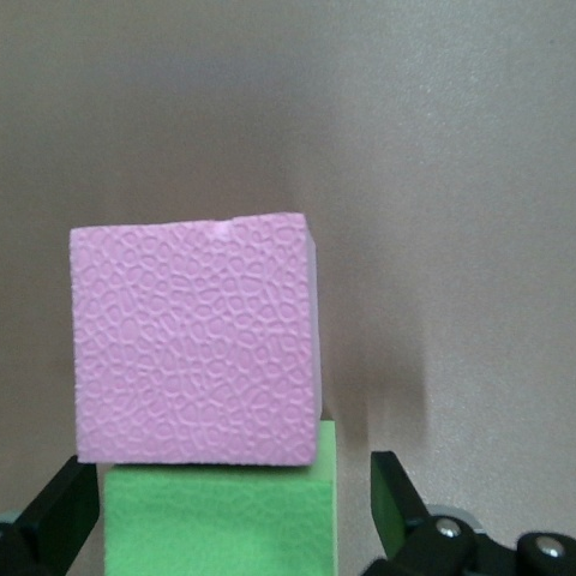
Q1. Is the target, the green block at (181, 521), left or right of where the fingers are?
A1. left

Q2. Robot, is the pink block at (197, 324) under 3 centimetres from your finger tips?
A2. no

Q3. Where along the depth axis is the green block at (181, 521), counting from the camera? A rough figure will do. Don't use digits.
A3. twelve centimetres

